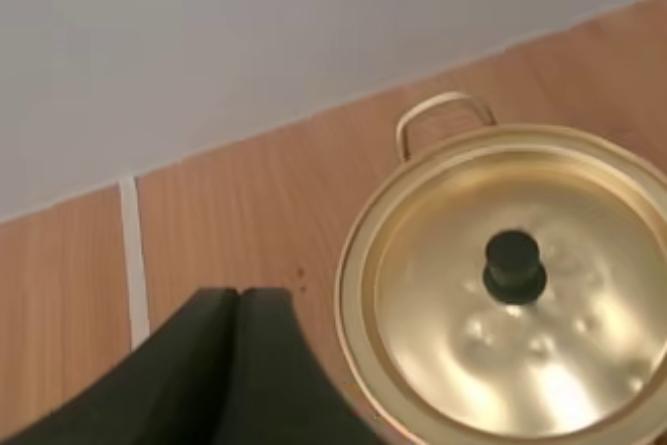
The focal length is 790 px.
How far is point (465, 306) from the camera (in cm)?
35.3
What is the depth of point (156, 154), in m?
0.55
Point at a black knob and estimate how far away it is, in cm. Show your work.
Position in the image: (516, 276)
Edge pixels: (515, 229), (515, 304)
Apparent size = 304 - 229 = 75 px
Real size ~ 3.3 cm
Distance = focal length * real size / apparent size = 790 * 3.3 / 75 = 34.8 cm
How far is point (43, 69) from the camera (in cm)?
46.8
